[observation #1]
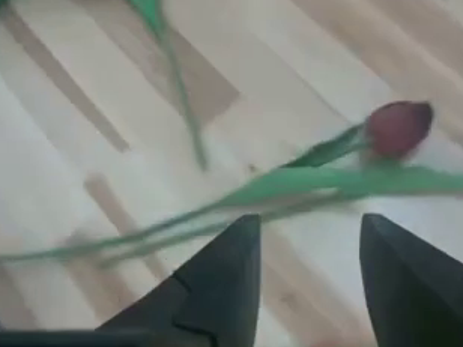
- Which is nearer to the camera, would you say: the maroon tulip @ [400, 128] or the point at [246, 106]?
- the maroon tulip @ [400, 128]
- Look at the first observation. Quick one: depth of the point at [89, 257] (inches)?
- 13.7 inches
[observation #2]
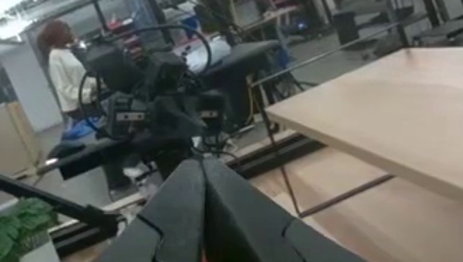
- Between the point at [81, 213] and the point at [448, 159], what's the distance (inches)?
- 23.7 inches
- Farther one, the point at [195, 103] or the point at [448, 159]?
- the point at [195, 103]
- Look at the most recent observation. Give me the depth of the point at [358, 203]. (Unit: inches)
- 23.0 inches
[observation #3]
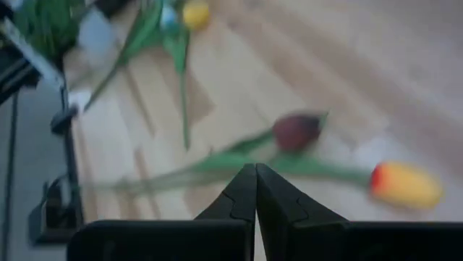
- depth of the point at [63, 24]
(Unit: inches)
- 14.9 inches
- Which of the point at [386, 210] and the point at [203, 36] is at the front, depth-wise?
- the point at [386, 210]
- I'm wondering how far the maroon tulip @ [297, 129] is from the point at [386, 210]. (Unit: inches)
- 4.0 inches
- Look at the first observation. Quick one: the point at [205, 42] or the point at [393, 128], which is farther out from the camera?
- the point at [205, 42]
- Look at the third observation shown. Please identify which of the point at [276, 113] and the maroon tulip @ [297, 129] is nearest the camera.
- the maroon tulip @ [297, 129]
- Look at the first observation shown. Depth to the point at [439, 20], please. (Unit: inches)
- 14.8 inches
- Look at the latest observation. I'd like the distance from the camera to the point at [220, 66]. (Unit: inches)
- 13.5 inches
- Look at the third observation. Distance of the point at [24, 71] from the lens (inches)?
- 21.4 inches
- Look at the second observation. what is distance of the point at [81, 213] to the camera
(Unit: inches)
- 29.2 inches
